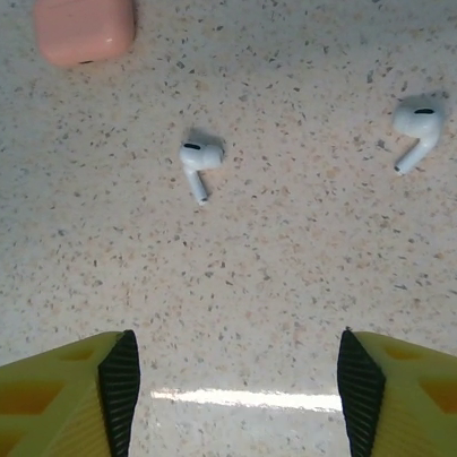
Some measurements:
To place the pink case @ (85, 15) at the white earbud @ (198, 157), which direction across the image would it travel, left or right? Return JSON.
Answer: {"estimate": "right"}
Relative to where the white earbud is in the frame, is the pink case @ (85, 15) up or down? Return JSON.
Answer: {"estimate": "up"}
